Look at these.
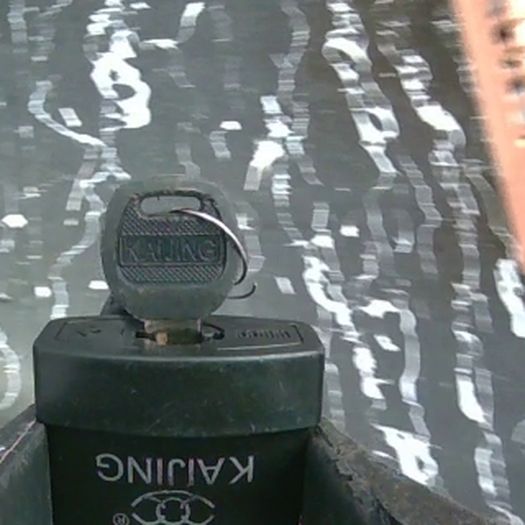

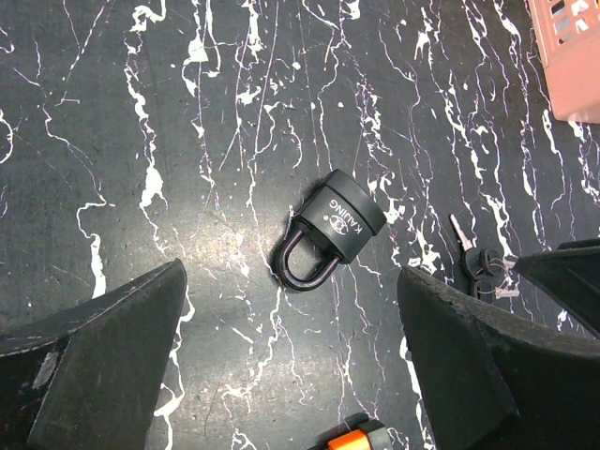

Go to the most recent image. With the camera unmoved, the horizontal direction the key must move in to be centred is left.
